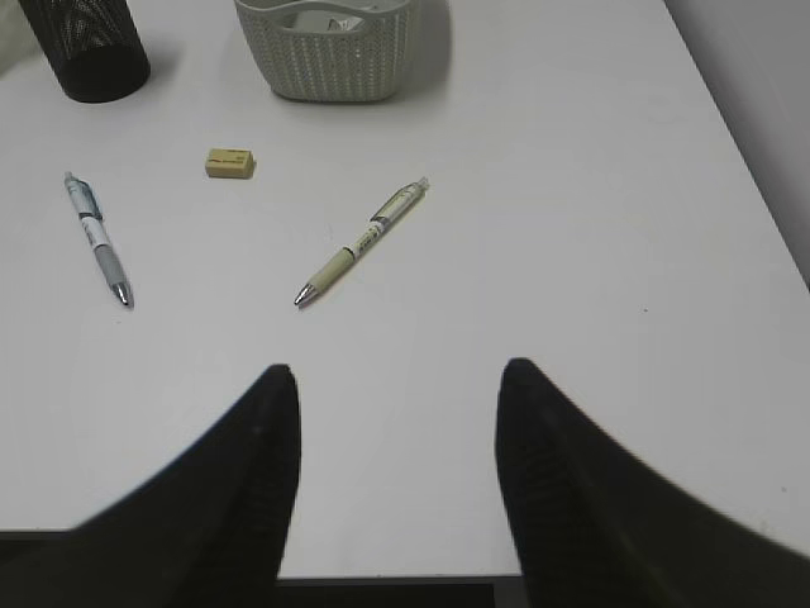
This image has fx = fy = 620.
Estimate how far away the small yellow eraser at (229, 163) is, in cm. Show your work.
True size ≈ 3.6 cm
Opposite edges: (205, 162), (253, 165)
Apparent size = sqrt((253 - 205)^2 + (165 - 162)^2) = 48 px
Distance from the camera = focal length * true size / apparent size = 620 * 3.6 / 48 = 46.5 cm
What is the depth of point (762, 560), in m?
0.06
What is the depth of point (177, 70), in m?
0.57
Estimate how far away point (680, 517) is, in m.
0.07
